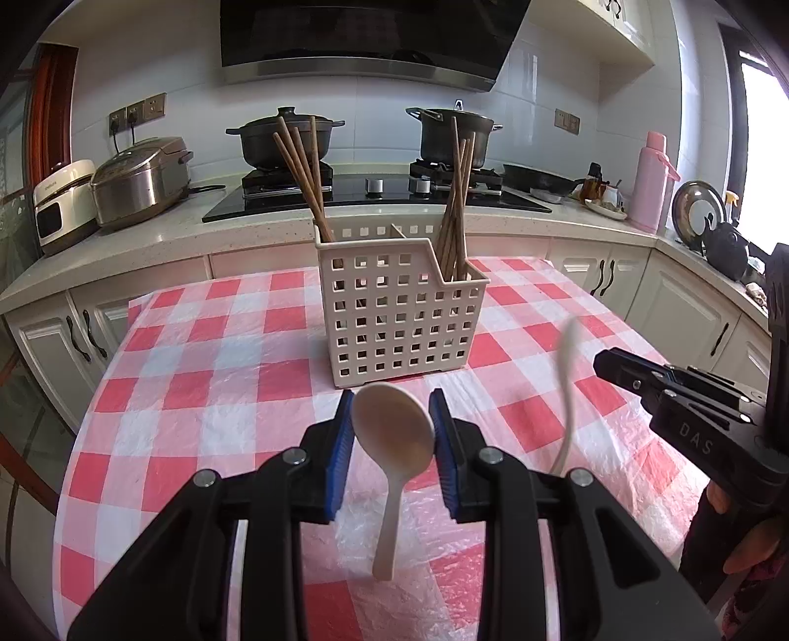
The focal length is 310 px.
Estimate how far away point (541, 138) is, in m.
1.06
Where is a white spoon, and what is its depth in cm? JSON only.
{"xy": [393, 426], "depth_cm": 11.3}
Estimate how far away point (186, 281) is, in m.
0.46
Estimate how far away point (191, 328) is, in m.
0.36
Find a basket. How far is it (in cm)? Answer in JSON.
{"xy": [393, 317], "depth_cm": 25.7}
